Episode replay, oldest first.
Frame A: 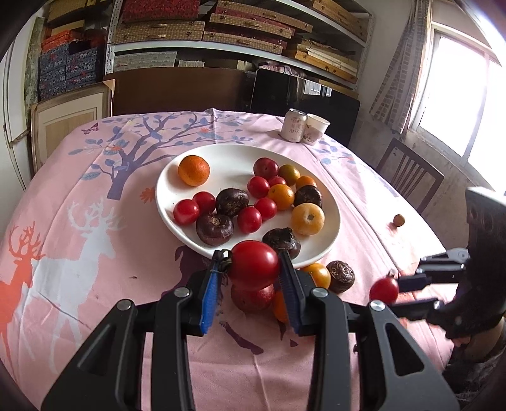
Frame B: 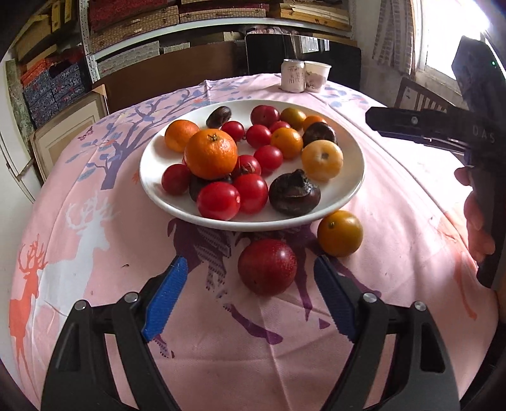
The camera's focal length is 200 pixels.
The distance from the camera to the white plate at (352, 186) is 0.15 metres.
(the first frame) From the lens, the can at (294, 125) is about 0.50 metres away.
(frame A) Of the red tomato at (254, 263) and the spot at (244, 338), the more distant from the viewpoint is the spot at (244, 338).
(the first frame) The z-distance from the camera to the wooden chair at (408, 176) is 0.73 metres.
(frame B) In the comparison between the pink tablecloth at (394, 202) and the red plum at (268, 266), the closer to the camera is the red plum.
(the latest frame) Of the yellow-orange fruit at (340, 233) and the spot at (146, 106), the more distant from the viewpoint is the spot at (146, 106).
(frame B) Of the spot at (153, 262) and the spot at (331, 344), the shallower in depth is the spot at (331, 344).
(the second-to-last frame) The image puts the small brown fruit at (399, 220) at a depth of 0.31 metres.
